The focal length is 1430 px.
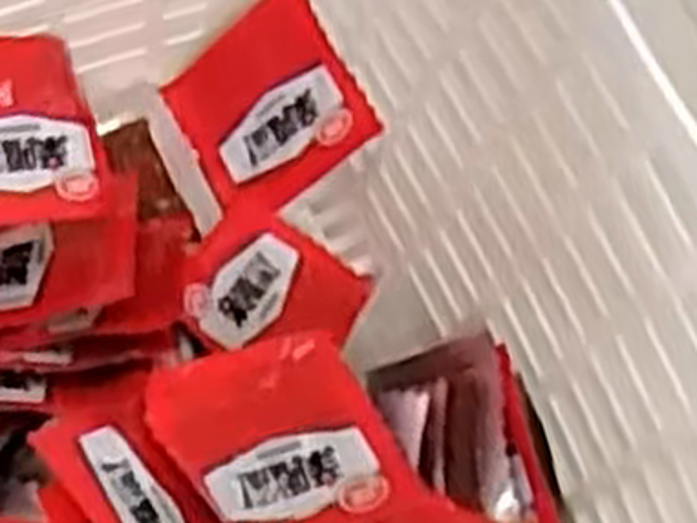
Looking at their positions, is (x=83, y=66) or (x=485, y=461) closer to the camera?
(x=485, y=461)

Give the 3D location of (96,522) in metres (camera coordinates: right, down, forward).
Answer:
(-0.067, 0.069, 0.378)

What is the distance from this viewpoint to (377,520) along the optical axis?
0.419m

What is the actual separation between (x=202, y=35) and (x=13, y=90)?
7.4 centimetres

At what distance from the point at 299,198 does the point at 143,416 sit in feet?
0.411

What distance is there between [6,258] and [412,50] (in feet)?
0.475

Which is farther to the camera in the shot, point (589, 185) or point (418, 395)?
point (418, 395)

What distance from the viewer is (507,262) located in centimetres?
41.9

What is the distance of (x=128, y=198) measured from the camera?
1.559ft

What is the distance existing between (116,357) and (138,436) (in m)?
0.035

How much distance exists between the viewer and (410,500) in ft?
1.387

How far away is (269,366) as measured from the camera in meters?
0.425

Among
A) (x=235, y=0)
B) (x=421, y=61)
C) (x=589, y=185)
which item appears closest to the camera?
(x=589, y=185)

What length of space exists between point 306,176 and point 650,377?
0.150 metres

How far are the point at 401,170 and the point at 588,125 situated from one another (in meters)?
0.100

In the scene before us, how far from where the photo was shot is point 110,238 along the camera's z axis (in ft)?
1.521

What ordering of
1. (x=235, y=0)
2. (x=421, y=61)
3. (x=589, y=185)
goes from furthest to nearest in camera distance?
(x=235, y=0) > (x=421, y=61) > (x=589, y=185)

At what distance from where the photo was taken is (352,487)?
0.421m

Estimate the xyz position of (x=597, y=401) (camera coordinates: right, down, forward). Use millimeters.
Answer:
(64, 36, 394)

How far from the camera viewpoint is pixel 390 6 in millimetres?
420

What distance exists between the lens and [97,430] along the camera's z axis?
0.391 metres

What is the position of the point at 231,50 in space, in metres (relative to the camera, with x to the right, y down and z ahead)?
(-0.040, -0.072, 0.483)

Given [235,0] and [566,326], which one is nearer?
[566,326]
